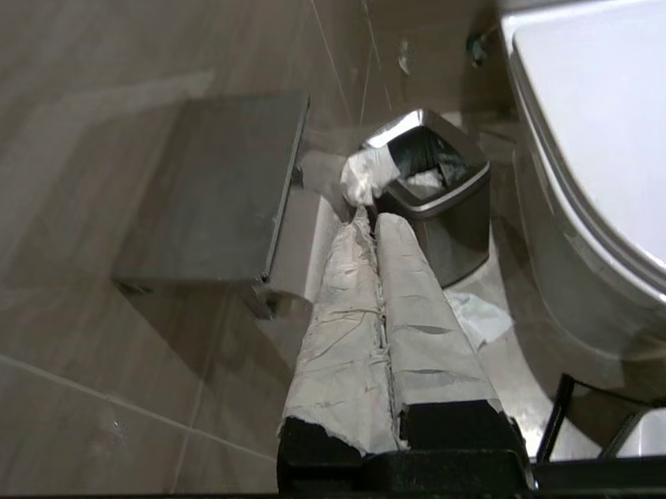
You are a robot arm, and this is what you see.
Of pixel (59,82) and pixel (624,265), the camera is closer to pixel (59,82).
From where the picture was taken, the steel waste bin near (440,200) is about 76 centimetres away.
Pixel (587,59) has a depth from the camera of 62 centimetres.
The z-distance from the camera to pixel (125,419) is 30 centimetres.
